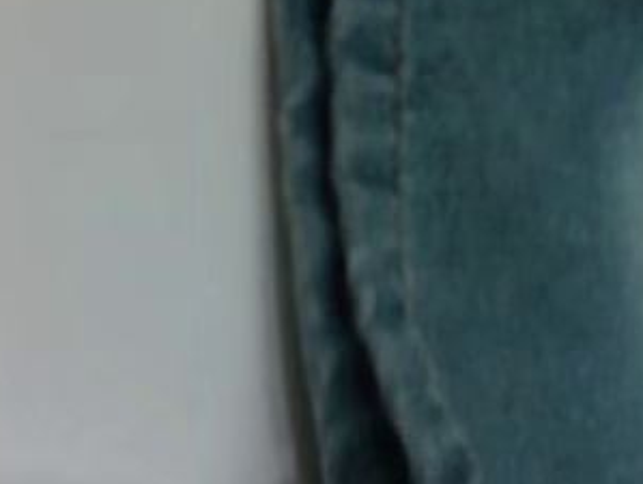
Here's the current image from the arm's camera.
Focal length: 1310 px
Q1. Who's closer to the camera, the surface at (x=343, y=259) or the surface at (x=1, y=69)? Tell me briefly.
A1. It's the surface at (x=1, y=69).

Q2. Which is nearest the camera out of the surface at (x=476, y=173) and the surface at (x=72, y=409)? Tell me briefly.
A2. the surface at (x=72, y=409)

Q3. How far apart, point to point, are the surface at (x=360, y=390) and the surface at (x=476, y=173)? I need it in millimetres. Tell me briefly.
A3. roughly 42 mm

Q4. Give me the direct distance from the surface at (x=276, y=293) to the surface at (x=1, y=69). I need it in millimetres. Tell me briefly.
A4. Somewhere around 52 mm.

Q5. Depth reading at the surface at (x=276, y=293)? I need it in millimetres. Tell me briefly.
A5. Around 182 mm.

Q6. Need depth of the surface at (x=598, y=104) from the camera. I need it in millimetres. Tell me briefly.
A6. Around 242 mm.

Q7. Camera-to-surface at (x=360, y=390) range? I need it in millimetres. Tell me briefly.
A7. The surface at (x=360, y=390) sits about 190 mm away.

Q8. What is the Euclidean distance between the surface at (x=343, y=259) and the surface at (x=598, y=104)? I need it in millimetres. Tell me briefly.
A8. 78 mm

